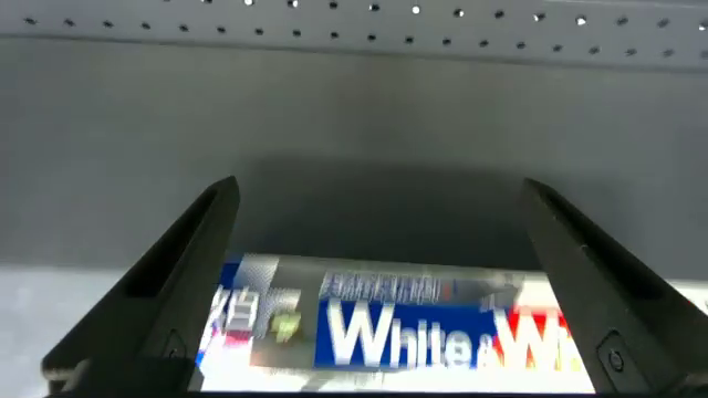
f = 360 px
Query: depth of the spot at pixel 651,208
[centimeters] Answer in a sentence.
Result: The z-distance from the camera to the spot at pixel 651,208 is 23.0 centimeters.
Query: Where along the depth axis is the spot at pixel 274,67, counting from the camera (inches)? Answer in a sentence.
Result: Looking through the camera, the spot at pixel 274,67 is about 10.2 inches away.
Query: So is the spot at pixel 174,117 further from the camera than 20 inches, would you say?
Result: nope
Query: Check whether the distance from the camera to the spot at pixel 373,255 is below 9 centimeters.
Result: nope
